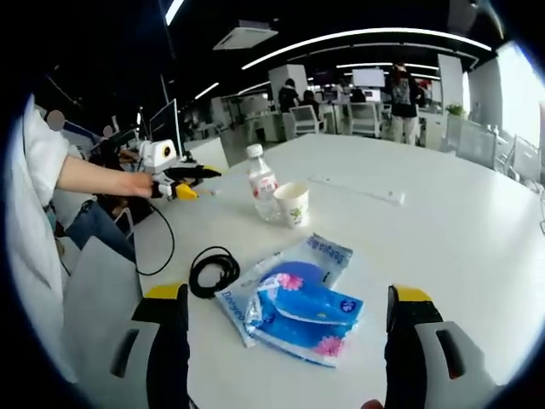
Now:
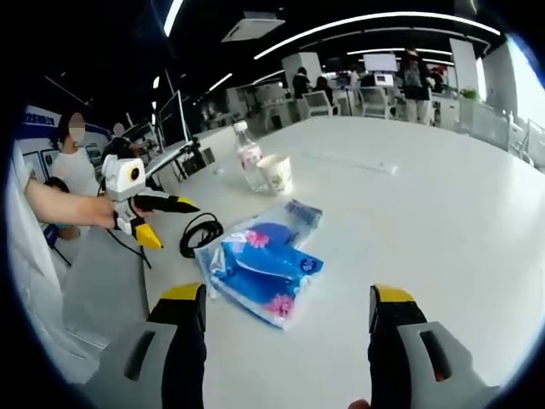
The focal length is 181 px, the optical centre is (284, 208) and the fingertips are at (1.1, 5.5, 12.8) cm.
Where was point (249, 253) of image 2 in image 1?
[287, 299]
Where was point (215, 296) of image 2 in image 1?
[254, 345]
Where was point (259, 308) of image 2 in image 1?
[306, 352]
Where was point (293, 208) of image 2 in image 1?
[317, 244]
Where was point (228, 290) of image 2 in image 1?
[268, 338]
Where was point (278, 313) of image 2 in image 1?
[328, 354]
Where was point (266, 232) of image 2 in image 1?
[297, 273]
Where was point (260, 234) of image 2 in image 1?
[292, 276]
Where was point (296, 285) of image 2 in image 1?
[348, 330]
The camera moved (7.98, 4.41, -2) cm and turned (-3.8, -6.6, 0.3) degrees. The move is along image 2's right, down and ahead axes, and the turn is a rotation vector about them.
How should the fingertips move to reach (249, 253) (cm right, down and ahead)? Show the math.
In image 1: (287, 299)
Lens distortion: small
Corrected for the turn = (287, 299) rotated by (3.8, 6.6, -0.3) degrees = (308, 285)
Parallax in x = 308 − 249 = 59 px
Pixels from centre = 308 − 284 = 24 px
Depth = (focal length × move right − pixels from centre × move ahead) / parallax = (181 × 7.98 − 24 × (-2)) / 59 = (1444.38 − (-48)) / 59 = 1492.38 / 59 = 25.3 cm
Right of the camera ≈ -5.0 cm
Down from the camera ≈ 6.6 cm
From the fingertips = (right, down, depth) − fingertips = (-5.0, 6.6, 25.3) − (1.1, 5.5, 12.8) = (-6.1, 1.1, 12.5) cm
Would closing now pinch that exact spot? no
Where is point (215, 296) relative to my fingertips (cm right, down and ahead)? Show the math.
In image 1: (254, 345)
Lens distortion: large, but it mostly cancels out here
Corrected for the turn = (254, 345) rotated by (3.8, 6.6, -0.3) degrees = (277, 326)
Parallax in x = 277 − 215 = 62 px
Pixels from centre = 277 − 284 = -7 px
Depth = (focal length × move right − pixels from centre × move ahead) / parallax = (181 × 7.98 − (-7) × (-2)) / 62 = (1444.38 − 14) / 62 = 1430.38 / 62 = 23.1 cm
Right of the camera ≈ -10.2 cm
Down from the camera ≈ 13.2 cm
From the fingertips = (right, down, depth) − fingertips = (-10.2, 13.2, 23.1) − (1.1, 5.5, 12.8) = (-11.3, 7.7, 10.3) cm
Would closing now pinch that exact spot? no
